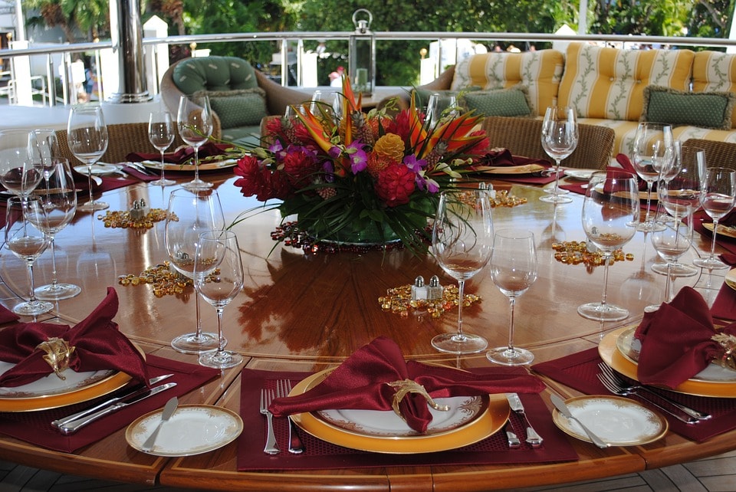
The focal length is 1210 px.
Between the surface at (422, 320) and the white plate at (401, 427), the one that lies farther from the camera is the surface at (422, 320).
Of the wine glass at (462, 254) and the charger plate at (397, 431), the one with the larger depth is the wine glass.
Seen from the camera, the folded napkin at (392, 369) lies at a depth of 168 cm.
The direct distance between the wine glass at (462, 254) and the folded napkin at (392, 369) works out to 28 cm.
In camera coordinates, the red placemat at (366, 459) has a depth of 157 cm.
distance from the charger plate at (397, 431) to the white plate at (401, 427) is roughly 1 cm
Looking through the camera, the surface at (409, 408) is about 163 cm away.
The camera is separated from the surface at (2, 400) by 168 cm.
